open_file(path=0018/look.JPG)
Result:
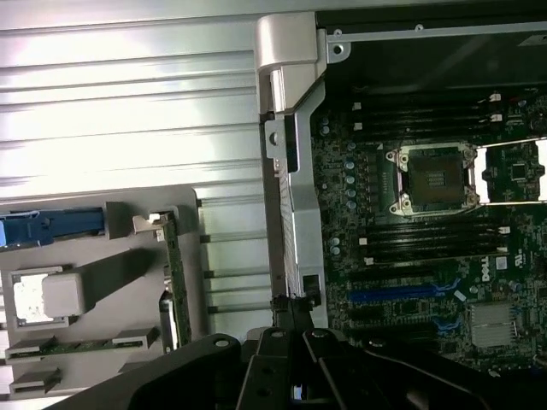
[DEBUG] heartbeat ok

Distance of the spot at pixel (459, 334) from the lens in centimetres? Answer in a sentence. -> Along the camera's viewing axis, the spot at pixel (459, 334) is 36.0 cm out.
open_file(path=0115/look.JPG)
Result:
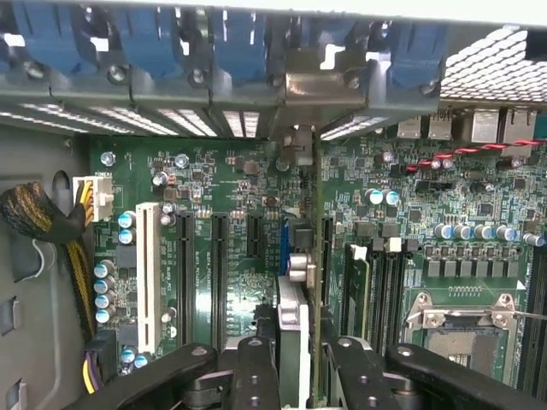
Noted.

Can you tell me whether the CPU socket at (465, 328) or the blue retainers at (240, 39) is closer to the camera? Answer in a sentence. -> Between the CPU socket at (465, 328) and the blue retainers at (240, 39), the one that comes first in depth is the blue retainers.
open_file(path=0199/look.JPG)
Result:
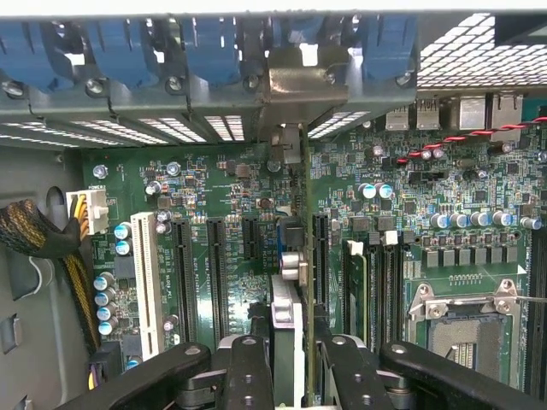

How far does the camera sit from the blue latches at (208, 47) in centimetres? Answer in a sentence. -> The estimated depth of the blue latches at (208, 47) from the camera is 7.5 cm.
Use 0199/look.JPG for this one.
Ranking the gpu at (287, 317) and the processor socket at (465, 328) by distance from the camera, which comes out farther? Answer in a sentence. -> Depth comparison of the gpu at (287, 317) and the processor socket at (465, 328): the farther is the processor socket.
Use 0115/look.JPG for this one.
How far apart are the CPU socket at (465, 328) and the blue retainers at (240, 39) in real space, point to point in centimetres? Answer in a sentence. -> The estimated distance from the blue retainers at (240, 39) to the CPU socket at (465, 328) is 22.7 cm.
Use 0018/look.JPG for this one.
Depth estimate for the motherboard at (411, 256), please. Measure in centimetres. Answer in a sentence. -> The estimated depth of the motherboard at (411, 256) from the camera is 35.3 cm.
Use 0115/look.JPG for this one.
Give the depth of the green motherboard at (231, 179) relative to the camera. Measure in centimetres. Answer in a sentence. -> The picture puts the green motherboard at (231, 179) at a depth of 19.9 cm.
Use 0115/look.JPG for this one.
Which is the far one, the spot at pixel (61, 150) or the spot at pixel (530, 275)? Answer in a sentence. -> Of the spot at pixel (61, 150) and the spot at pixel (530, 275), the camera is farther from the spot at pixel (530, 275).
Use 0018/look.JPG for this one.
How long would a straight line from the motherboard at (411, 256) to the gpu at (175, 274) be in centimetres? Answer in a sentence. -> A straight line from the motherboard at (411, 256) to the gpu at (175, 274) would be 23.9 cm long.
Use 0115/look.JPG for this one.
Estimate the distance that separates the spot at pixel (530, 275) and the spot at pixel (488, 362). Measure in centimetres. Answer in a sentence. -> The vector from the spot at pixel (530, 275) to the spot at pixel (488, 362) has a length of 6.4 cm.
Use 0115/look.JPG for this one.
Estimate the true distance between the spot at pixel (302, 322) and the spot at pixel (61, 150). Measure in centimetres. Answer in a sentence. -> The spot at pixel (302, 322) and the spot at pixel (61, 150) are 15.2 cm apart.
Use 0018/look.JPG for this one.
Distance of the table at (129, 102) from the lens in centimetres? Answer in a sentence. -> The camera is separated from the table at (129, 102) by 36.3 cm.
